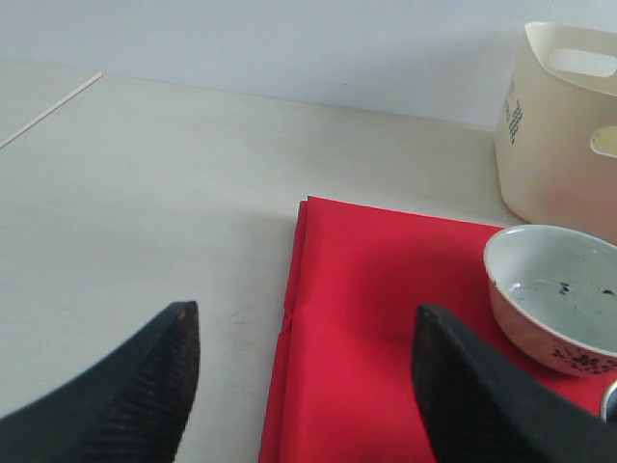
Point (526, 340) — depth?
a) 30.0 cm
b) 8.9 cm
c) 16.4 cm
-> a)
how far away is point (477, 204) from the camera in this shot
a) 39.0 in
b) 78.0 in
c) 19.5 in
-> c)
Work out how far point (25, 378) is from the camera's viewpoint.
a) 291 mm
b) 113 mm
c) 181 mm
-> a)
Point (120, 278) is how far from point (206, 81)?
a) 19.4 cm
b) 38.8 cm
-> b)
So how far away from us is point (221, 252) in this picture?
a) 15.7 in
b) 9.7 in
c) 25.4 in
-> a)
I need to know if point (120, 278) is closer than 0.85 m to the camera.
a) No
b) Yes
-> b)
